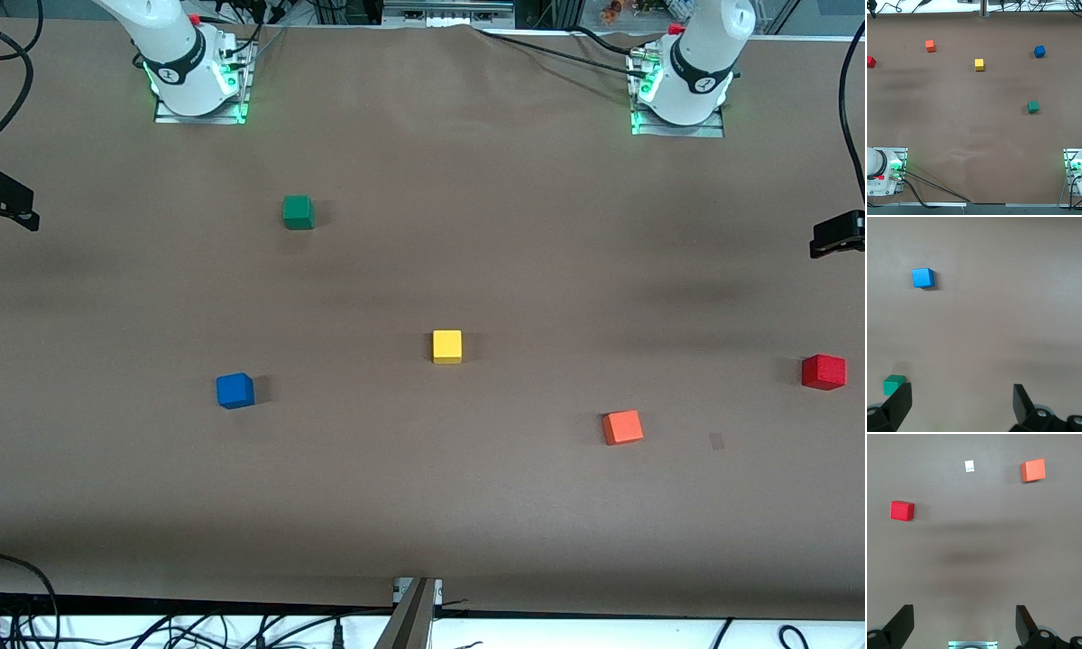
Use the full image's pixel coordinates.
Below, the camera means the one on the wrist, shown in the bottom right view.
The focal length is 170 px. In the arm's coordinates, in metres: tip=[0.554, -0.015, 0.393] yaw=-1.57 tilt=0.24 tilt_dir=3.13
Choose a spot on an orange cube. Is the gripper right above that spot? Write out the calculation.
Orange cube: pixel (1033, 470)
Where the gripper would land: (972, 522)
Error right in the picture ≈ 0.165 m
Error up in the picture ≈ 0.148 m
Picture right, in the arm's axes = (cos(yaw), sin(yaw)) = (cos(-1.57), sin(-1.57)) = (0.001, -1.000)
Picture up, in the arm's axes = (-sin(yaw), cos(yaw)) = (1.000, 0.001)
Move = error right * picture right + error up * picture up = 0.165 * (0.001, -1.000) + 0.148 * (1.000, 0.001) = (0.148, -0.165) m
Goal = tip + move = (0.554, -0.015) + (0.148, -0.165) = (0.702, -0.180) m
Length of the move = sqrt(0.148^2 + (-0.165)^2) = 0.222 m
Lined up (within 0.02 m)? 0.222 >= 0.02, so no
